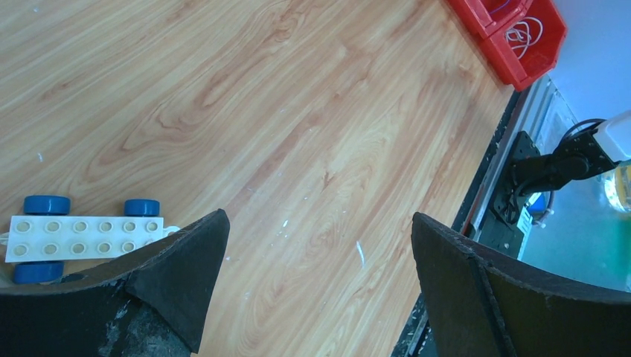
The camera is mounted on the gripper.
1. What's the distance from my viewpoint to the surface at (582, 237)?
Options: 19.6 cm | 67.5 cm | 36.4 cm | 10.6 cm
67.5 cm
2. closest to cam between the surface at (283, 247) and the surface at (489, 340)?
Options: the surface at (283, 247) | the surface at (489, 340)
the surface at (489, 340)
3. Which is closer to the camera if you compare the surface at (412, 105) and the surface at (269, 167)?
Options: the surface at (269, 167) | the surface at (412, 105)
the surface at (269, 167)
4. Estimate the camera's range to the surface at (162, 82).
Options: 7.0 cm | 31.0 cm | 3.3 cm | 14.8 cm
31.0 cm
